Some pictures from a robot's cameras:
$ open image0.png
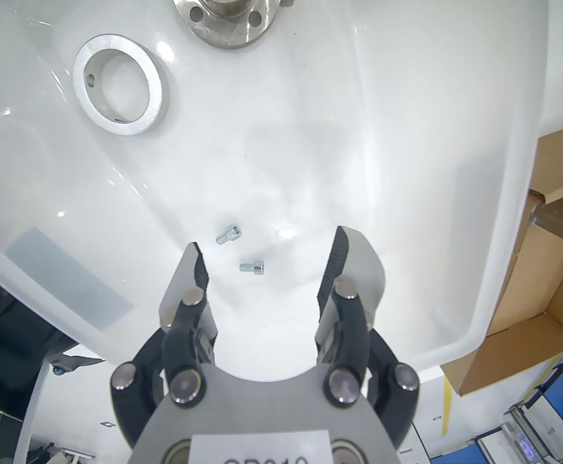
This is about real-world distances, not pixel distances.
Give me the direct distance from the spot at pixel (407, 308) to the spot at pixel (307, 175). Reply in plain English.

Just about 226mm.

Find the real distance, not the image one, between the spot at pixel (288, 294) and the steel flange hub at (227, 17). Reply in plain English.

About 227mm.

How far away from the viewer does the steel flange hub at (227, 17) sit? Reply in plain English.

It's roughly 98mm from the lens.

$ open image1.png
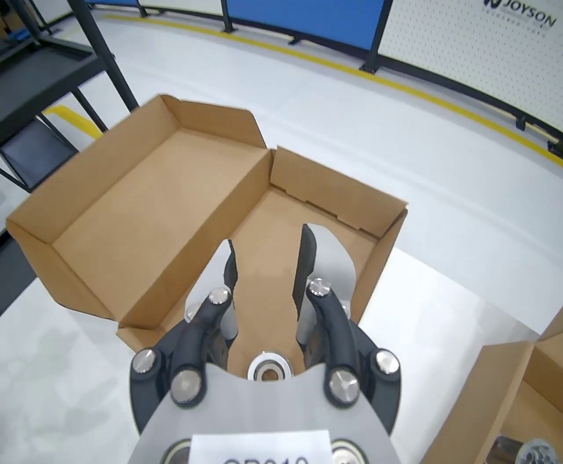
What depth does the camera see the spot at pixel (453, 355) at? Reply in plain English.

The spot at pixel (453, 355) sits about 251mm away.

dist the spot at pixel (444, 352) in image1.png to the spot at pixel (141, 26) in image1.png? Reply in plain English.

Best guess: 2987mm.

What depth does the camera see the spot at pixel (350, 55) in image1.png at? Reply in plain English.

Roughly 1434mm from the viewpoint.

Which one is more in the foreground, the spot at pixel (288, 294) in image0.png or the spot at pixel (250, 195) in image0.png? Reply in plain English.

Should be the spot at pixel (250, 195) in image0.png.

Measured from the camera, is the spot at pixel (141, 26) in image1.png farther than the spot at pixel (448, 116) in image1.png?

yes

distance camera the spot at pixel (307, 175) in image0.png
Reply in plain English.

Approximately 161mm.

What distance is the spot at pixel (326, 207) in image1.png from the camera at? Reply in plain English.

Depth: 324mm.

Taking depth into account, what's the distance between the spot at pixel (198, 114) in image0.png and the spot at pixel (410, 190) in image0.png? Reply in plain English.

Straight line: 174mm.

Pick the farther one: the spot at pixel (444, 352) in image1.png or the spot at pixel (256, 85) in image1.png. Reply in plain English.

The spot at pixel (256, 85) in image1.png is further.

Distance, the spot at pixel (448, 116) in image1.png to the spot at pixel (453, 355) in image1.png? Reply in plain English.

Roughly 1449mm in a straight line.

